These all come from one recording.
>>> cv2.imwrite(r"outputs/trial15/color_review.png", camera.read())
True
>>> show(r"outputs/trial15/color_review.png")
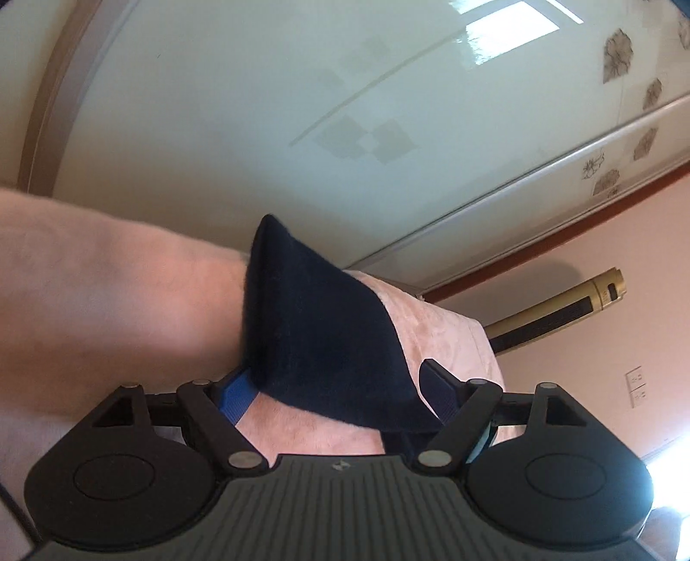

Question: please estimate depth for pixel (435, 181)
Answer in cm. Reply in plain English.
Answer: It's 58.8 cm away.

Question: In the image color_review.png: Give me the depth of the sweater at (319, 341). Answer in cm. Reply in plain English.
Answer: That's 18.2 cm.

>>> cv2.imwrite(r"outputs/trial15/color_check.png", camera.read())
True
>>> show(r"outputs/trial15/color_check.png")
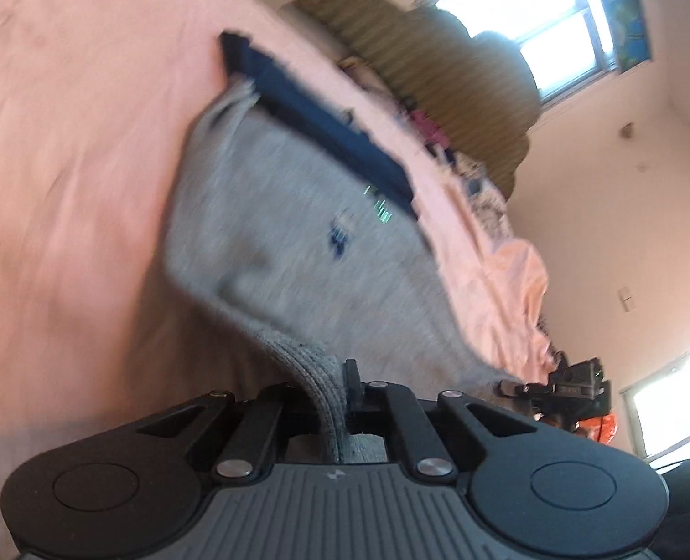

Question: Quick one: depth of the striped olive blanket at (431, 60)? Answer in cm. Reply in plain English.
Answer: I'd say 143.9 cm.

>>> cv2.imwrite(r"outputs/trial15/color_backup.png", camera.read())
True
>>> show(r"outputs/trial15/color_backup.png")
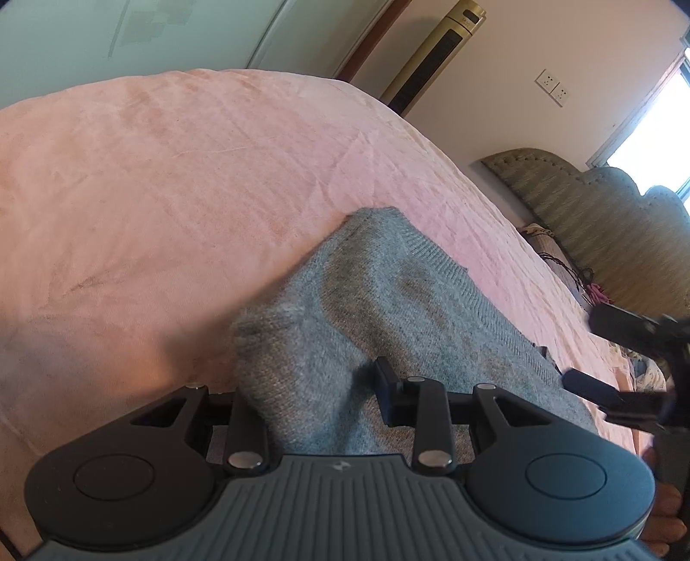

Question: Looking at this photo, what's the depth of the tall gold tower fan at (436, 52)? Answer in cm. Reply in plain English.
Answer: That's 94.9 cm.

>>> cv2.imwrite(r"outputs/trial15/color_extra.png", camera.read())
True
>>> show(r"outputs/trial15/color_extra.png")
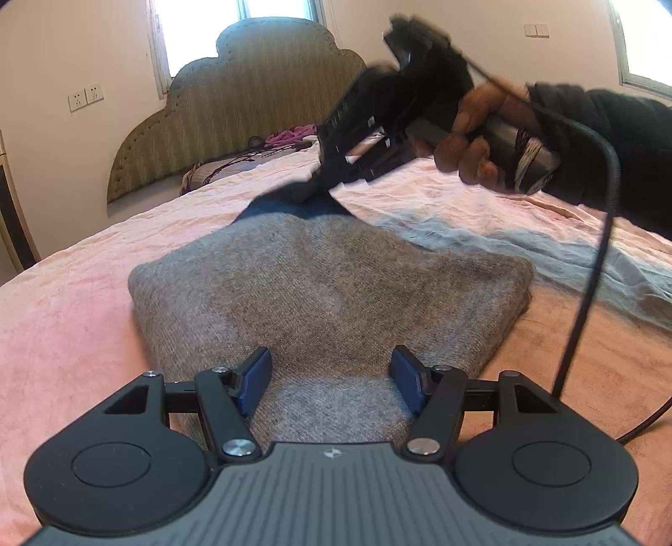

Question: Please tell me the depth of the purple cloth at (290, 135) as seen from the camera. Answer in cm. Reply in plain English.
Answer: Its depth is about 149.1 cm.

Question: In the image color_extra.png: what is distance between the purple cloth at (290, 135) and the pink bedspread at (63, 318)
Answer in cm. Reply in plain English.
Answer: Just about 144.9 cm.

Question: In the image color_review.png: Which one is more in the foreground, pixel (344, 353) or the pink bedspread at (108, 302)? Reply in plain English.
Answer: The pink bedspread at (108, 302).

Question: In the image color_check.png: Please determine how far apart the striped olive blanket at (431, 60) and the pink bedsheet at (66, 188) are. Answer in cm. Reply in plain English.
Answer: Somewhere around 178.7 cm.

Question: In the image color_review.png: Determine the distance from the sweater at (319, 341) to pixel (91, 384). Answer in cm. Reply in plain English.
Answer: About 12.3 cm, straight-line.

